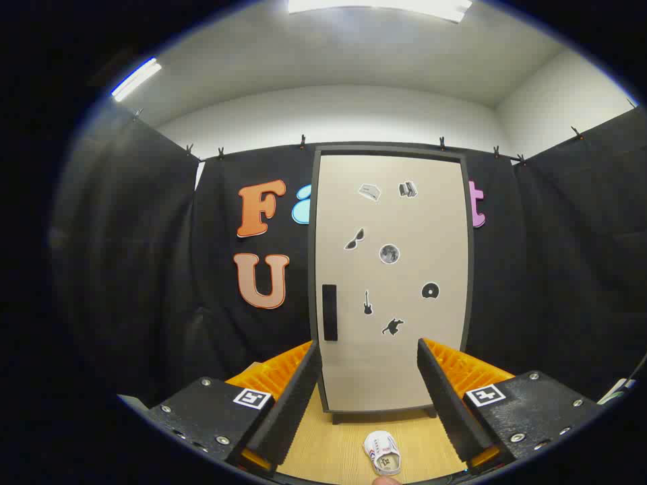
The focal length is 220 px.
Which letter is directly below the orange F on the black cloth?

The letter U.

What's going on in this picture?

A gripper with orange-lined jaws faces a pale, dark-framed cabinet decorated with stickers, with black cloth and colourful letters behind it and a small white shoe-like object in front.

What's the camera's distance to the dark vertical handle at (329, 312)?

47.6 centimeters.

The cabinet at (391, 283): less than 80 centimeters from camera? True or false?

True.

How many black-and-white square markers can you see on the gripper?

There are two square markers, one on each side of the gripper.

